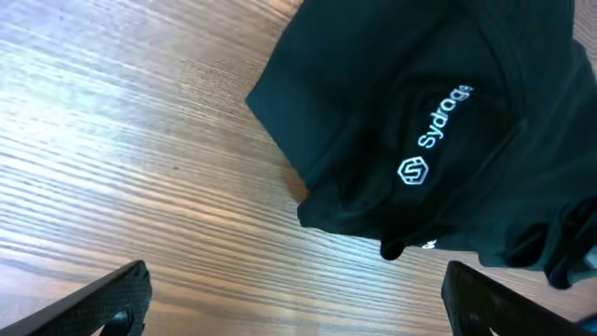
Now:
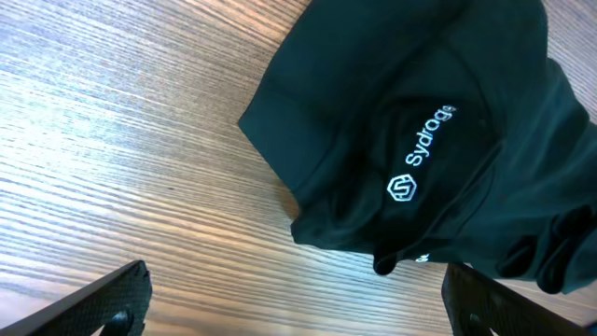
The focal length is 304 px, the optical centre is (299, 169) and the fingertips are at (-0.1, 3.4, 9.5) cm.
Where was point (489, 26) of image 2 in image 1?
out of view
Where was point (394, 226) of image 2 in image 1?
[403, 210]
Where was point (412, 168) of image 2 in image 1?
[424, 151]
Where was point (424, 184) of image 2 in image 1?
[437, 167]
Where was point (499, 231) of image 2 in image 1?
[510, 217]
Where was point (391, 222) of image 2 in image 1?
[400, 206]
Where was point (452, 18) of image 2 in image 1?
out of view
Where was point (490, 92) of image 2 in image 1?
[510, 71]
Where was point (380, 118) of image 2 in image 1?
[393, 97]
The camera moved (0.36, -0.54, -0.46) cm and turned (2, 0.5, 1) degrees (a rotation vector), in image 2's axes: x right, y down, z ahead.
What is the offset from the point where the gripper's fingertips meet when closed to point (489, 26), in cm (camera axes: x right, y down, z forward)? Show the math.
In image 1: out of view, so can't triangulate
Estimated depth: about 14.9 cm
Right of the camera: about 9.5 cm
Down from the camera: about -7.1 cm
Offset = (right, down, depth) - fingertips = (9.5, -7.1, 14.9) - (-0.1, 3.4, 9.5) = (9.6, -10.5, 5.4) cm
Between the fingers? no
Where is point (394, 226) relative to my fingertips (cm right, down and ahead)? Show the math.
In image 1: (403, 210)
Lens distortion: small
With the camera's turn undone = (403, 210) rotated by (-2, -0.5, -1) degrees = (401, 219)
Shift in x = 401 - 394 = 7 px, too small to triangulate
Estimated depth: about 20.8 cm
Right of the camera = (x - centre x) * depth / focal length = (394 - 299) * 20.8 / 304 = 6.5 cm
Down from the camera = (y - centre y) * depth / focal length = (226 - 169) * 20.8 / 304 = 3.9 cm
Offset = (right, down, depth) - fingertips = (6.5, 3.9, 20.8) - (-0.1, 3.4, 9.5) = (6.6, 0.5, 11.3) cm
Between the fingers? no
